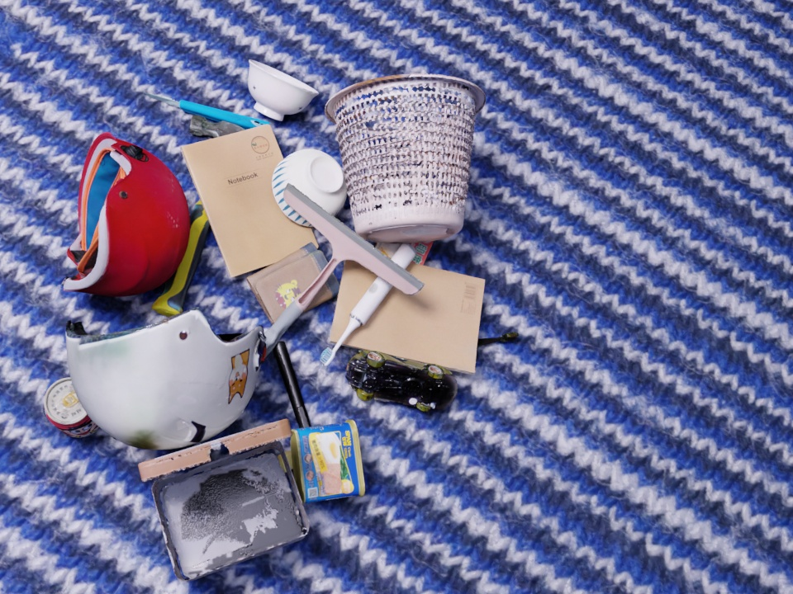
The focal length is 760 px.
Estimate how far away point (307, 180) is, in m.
1.093
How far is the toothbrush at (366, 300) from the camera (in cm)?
107.1
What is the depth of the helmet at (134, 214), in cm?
103.6
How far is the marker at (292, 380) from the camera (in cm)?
106.2
